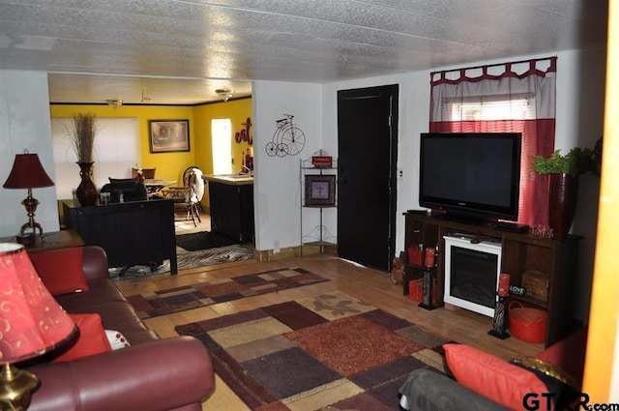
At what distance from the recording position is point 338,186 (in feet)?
20.1

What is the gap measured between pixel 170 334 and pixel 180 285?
131 centimetres

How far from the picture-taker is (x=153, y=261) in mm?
5477

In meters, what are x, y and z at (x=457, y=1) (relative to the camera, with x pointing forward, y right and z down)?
(2.38, 0.71, -0.98)

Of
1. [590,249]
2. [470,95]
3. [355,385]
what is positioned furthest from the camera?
[470,95]

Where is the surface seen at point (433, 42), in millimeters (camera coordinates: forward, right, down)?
(3402, 851, -1120)

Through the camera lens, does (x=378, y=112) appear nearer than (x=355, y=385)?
No

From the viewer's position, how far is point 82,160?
5.11 metres

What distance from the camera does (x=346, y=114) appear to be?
5.87m

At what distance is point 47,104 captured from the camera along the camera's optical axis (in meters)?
4.71

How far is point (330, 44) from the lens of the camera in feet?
11.5

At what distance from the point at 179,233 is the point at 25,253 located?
6665mm

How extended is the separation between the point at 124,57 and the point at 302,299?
259cm

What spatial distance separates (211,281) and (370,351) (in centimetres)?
230

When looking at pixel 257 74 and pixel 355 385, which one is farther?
pixel 257 74

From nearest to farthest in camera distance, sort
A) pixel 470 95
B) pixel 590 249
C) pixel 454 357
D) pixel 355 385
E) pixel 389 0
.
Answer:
pixel 454 357 → pixel 389 0 → pixel 355 385 → pixel 590 249 → pixel 470 95

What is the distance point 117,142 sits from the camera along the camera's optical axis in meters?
9.55

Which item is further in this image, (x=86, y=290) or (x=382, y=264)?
(x=382, y=264)

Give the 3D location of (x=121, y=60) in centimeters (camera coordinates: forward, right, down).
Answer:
(418, -158, -122)

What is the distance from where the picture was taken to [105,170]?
953 cm

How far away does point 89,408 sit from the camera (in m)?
1.69

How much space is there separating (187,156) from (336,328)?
7.38 metres

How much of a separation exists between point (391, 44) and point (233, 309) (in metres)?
2.55
